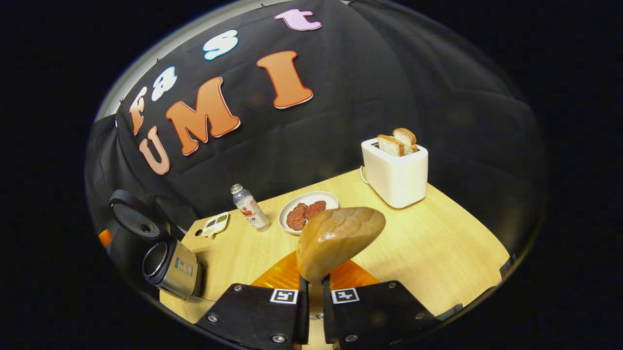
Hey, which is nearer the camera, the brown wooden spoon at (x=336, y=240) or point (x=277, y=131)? The brown wooden spoon at (x=336, y=240).
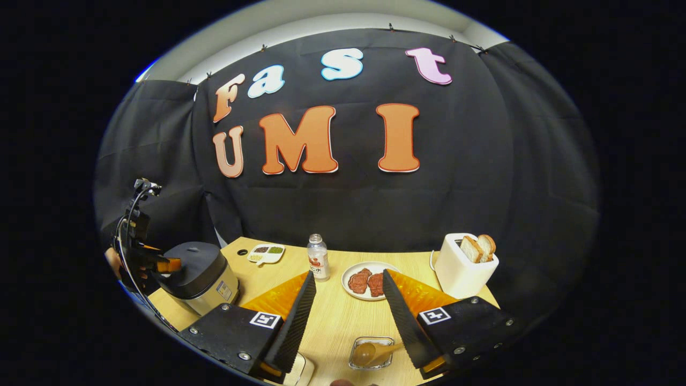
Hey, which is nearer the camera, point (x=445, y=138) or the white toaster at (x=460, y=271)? The white toaster at (x=460, y=271).
